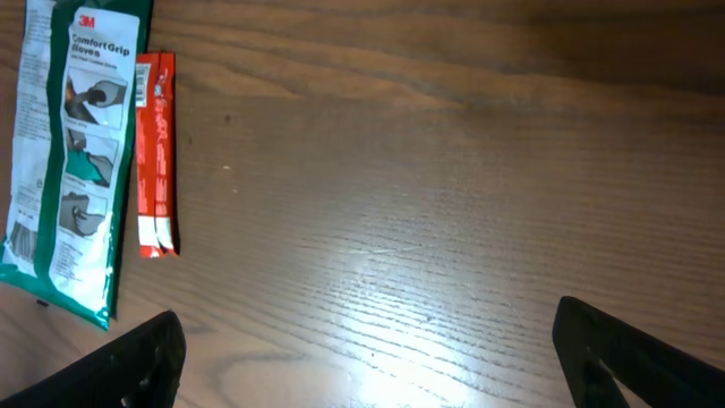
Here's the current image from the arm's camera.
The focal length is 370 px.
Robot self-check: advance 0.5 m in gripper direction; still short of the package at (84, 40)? no
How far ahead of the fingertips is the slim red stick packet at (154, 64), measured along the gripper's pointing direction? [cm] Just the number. 21.8
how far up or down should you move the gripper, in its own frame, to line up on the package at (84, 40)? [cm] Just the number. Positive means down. -6.8
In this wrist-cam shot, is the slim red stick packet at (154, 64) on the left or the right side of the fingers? left
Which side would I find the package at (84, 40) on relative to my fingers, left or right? left
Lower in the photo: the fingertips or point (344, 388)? point (344, 388)
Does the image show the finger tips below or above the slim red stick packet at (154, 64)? below
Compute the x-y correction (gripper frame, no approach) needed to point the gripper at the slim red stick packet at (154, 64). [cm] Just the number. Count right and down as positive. -15.4, -5.2
